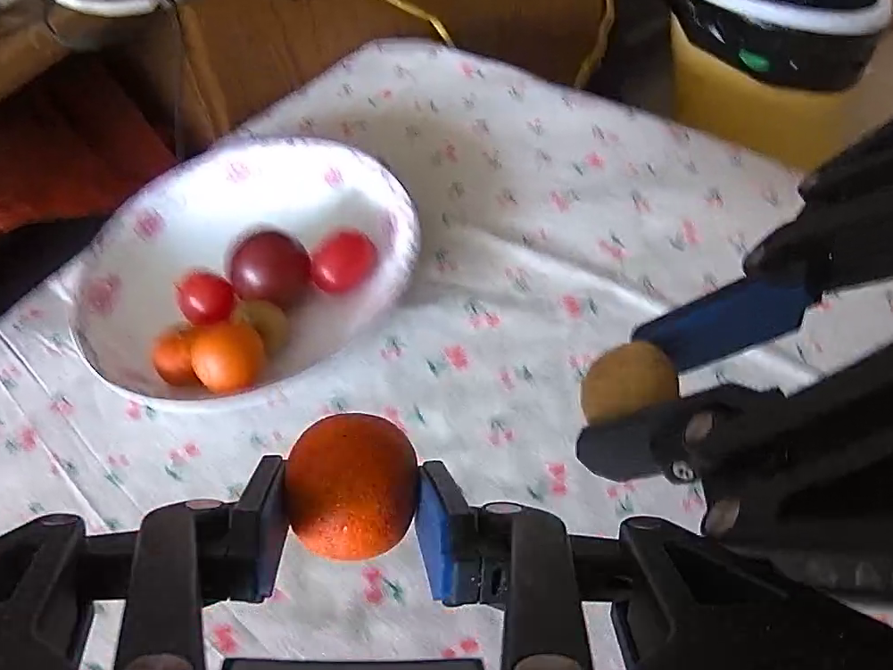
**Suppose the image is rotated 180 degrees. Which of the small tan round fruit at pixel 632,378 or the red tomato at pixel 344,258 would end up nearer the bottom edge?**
the red tomato

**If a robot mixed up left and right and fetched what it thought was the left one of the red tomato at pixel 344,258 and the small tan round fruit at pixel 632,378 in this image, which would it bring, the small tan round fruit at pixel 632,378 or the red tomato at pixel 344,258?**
the small tan round fruit

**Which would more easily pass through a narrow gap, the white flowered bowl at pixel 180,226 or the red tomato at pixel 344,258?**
the red tomato

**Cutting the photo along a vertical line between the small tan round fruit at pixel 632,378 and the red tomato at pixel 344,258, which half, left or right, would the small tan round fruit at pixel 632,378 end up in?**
right

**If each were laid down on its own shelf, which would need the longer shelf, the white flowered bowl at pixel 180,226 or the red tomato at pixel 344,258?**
the white flowered bowl

